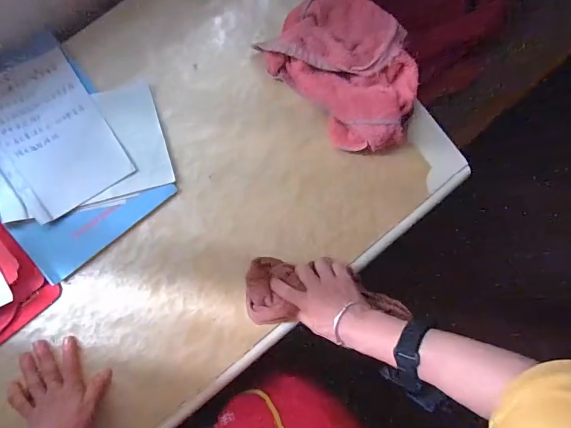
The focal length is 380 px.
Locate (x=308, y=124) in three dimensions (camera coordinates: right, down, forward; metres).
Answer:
(0.031, -0.128, 0.558)

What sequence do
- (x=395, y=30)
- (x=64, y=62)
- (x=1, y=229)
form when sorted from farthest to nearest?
(x=395, y=30) > (x=64, y=62) > (x=1, y=229)

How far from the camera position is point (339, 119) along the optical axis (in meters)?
0.556

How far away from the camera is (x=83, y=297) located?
48.2cm

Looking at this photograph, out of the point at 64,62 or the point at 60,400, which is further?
the point at 64,62

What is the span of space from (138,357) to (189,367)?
0.236ft

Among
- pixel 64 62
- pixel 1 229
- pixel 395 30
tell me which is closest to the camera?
pixel 1 229

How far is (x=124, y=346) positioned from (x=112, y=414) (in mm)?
91

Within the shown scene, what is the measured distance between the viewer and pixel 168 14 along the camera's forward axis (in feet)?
1.772

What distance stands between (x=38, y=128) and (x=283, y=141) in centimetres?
33.6

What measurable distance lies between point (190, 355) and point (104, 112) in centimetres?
35.9

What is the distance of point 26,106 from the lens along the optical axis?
47.6 cm

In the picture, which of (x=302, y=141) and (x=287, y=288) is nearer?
(x=287, y=288)

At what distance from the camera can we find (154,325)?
0.497 m

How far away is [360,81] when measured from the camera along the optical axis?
55.6cm

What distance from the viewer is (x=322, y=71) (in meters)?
0.550

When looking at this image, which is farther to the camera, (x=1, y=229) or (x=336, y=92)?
(x=336, y=92)

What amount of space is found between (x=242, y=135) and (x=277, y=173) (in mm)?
75

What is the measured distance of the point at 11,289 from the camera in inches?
17.16

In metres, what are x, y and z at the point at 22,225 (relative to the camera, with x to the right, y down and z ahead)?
(-0.344, 0.016, 0.456)

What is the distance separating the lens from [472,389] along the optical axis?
1.187ft

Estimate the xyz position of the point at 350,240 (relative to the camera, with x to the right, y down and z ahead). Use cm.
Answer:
(9.2, 4.0, 56.0)

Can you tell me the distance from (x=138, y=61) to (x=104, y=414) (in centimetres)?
49.0
